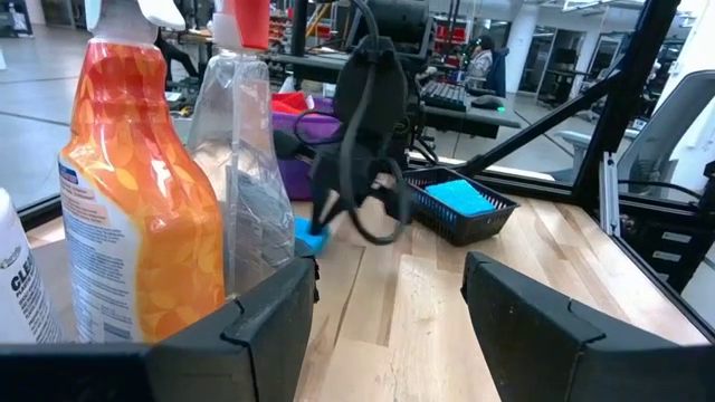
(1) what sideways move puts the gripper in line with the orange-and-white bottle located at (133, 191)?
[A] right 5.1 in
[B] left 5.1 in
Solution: B
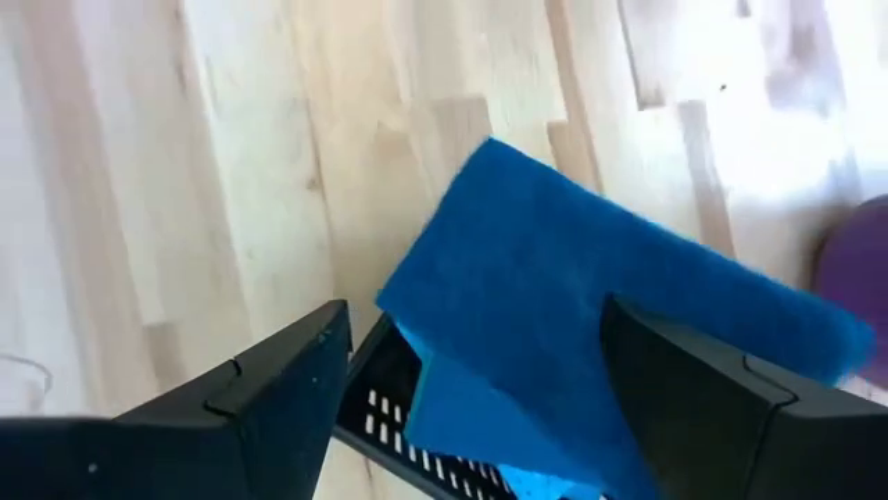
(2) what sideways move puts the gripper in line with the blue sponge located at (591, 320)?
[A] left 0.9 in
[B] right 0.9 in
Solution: B
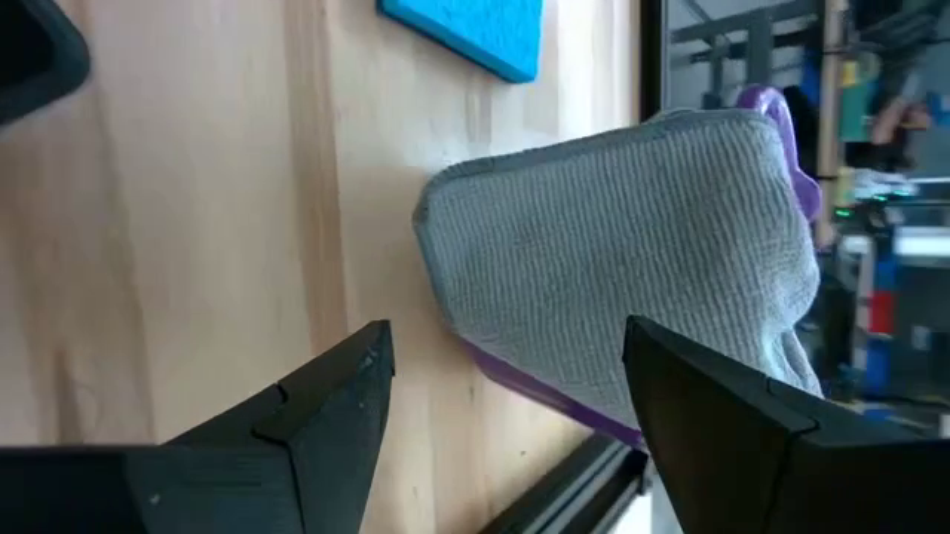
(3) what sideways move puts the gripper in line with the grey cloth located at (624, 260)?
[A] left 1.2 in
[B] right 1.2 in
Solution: B
